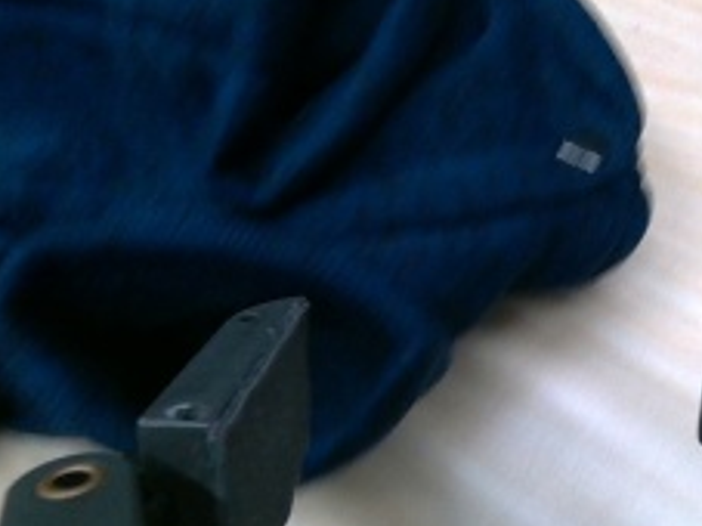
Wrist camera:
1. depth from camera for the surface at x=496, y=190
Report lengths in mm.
It's 166 mm away.
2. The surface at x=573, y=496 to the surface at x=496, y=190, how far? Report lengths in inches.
About 3.1 in apart.
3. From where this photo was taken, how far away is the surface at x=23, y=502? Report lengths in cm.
It's roughly 6.6 cm from the lens.
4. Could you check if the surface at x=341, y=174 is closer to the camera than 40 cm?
Yes
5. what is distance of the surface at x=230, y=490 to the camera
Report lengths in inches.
Around 2.8 in.
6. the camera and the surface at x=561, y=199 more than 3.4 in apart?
Yes
